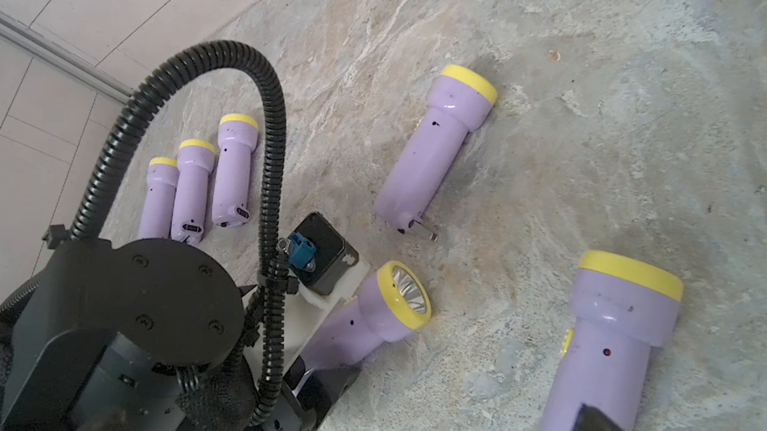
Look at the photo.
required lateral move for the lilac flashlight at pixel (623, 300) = right
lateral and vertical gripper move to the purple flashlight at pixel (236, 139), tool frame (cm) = 12.7 to the left, 11.3 down
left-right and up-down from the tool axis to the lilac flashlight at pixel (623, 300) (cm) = 13.1 to the right, 5.7 down
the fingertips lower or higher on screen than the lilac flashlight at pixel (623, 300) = lower
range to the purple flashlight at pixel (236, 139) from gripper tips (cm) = 44.7
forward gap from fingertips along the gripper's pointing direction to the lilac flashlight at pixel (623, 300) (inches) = 4.0
